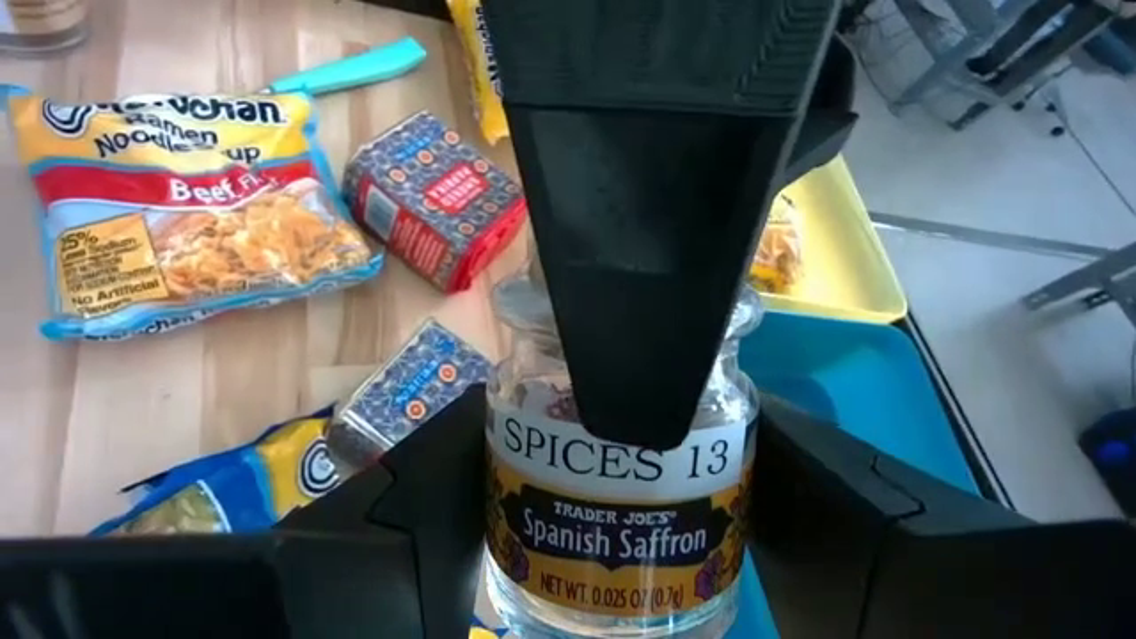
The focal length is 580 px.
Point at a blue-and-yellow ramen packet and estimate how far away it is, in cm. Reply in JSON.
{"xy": [231, 490], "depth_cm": 21.5}
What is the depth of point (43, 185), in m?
0.22
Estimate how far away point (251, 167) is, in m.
0.26
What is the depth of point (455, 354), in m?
0.26
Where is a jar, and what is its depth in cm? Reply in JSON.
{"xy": [613, 515], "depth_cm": 7.2}
